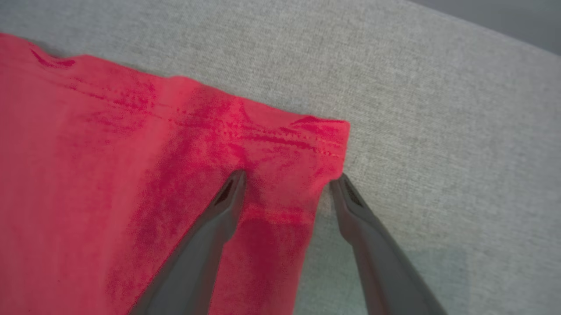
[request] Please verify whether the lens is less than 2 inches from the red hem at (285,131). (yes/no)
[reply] No.
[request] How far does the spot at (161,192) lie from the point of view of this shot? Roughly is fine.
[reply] 4 inches.
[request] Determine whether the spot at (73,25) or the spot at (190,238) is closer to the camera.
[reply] The spot at (190,238).
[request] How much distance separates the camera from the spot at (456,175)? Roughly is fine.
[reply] 4 inches.
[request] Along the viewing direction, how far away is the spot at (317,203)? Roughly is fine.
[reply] 4 inches.
